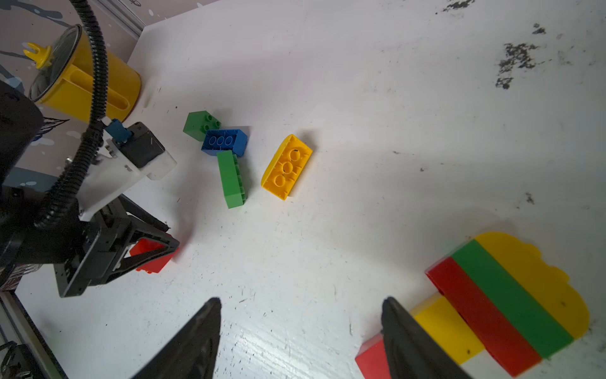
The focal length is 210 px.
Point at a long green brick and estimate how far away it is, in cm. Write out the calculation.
Location: (548, 337)
Edge pixels: (499, 311), (522, 288)
Size in the image = sqrt((522 - 499)^2 + (311 - 288)^2) = 33 px
True size: about 1.9 cm
Depth = focal length * true size / size in the image = 210 * 1.9 / 33 = 12.1 cm
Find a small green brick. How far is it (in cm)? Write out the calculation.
Location: (200, 121)
Edge pixels: (193, 137), (208, 113)
Size in the image = sqrt((208 - 193)^2 + (137 - 113)^2) = 28 px
True size: about 4.4 cm
Depth = focal length * true size / size in the image = 210 * 4.4 / 28 = 33.0 cm
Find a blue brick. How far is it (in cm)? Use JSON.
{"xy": [222, 140], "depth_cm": 31.2}
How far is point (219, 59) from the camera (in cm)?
40.5
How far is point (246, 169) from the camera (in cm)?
29.7
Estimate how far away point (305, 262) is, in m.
0.224
